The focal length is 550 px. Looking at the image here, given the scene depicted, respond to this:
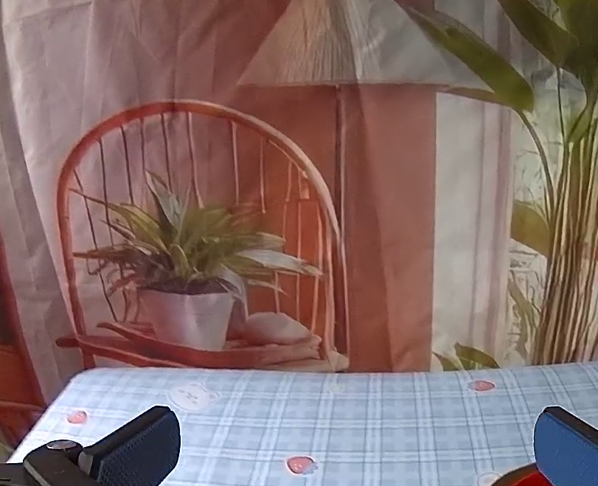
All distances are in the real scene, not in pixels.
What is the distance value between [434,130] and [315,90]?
138 millimetres

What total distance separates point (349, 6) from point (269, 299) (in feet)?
1.205

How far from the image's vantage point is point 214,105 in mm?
624

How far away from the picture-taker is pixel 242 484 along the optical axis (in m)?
0.452

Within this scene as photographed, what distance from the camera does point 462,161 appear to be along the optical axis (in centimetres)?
59.4

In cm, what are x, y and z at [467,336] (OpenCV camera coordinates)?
(21.2, 11.8, 67.2)

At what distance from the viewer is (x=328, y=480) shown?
448 mm

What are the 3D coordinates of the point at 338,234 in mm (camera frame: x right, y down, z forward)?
(46, -11, 653)

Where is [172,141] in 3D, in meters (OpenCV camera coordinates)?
(-0.153, -0.123, 0.648)

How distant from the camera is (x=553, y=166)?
0.573m

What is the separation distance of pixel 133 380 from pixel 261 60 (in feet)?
1.305

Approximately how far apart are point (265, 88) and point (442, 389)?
383mm

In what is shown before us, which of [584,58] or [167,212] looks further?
[167,212]

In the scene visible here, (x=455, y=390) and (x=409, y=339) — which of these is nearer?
(x=455, y=390)

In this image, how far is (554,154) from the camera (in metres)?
0.568

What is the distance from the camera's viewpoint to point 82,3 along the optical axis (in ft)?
1.991

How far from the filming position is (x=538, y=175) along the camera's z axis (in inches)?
22.90

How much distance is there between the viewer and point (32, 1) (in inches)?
24.26

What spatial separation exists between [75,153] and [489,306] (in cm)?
56.3

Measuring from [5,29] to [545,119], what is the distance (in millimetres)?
693
